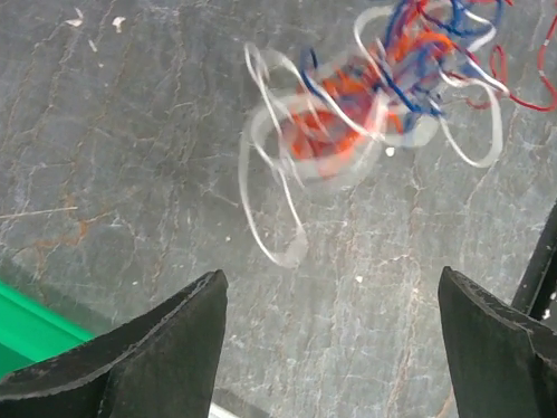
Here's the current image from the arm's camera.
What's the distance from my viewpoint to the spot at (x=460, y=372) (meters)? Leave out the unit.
0.118

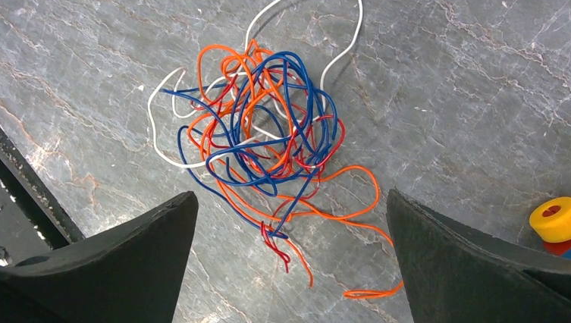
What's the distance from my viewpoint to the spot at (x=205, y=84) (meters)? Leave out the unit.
0.243

